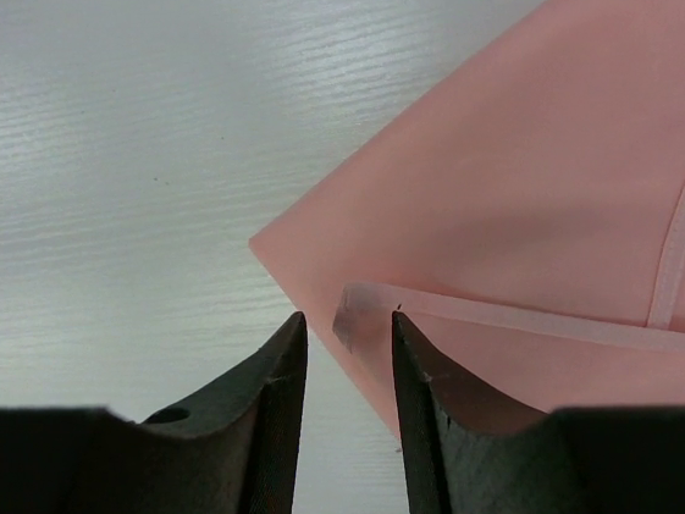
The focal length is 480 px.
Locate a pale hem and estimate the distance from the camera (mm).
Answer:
(514, 321), 175 mm

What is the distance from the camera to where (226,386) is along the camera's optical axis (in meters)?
0.093

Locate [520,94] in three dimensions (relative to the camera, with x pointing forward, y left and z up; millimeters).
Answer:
(160, -60, 55)

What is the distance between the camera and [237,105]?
0.576ft

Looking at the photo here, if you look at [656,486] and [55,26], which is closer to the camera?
[656,486]

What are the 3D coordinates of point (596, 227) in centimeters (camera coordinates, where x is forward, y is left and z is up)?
(16.5, -8.9, 1.0)

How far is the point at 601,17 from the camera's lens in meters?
0.152

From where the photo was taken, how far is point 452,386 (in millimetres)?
91

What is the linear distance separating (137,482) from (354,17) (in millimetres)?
160

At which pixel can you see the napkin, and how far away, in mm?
(552,184), 164 mm

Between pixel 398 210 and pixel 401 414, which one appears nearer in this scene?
pixel 401 414

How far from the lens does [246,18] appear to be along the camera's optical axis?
16.9cm

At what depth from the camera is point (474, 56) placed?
16.0 centimetres

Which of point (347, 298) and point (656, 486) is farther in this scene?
point (347, 298)

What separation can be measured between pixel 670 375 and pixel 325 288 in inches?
5.17

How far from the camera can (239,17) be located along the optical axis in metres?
0.169

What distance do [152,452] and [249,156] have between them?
14.8 centimetres

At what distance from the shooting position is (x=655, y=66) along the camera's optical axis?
15.2 centimetres

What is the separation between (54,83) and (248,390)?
160 millimetres
